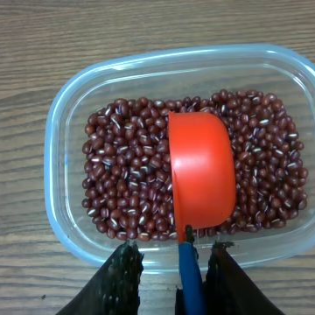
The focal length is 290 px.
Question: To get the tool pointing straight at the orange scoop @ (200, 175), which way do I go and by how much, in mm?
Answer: Right by 10 millimeters, up by 11 millimeters

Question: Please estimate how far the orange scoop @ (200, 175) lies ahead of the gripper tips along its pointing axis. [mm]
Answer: 40 millimeters

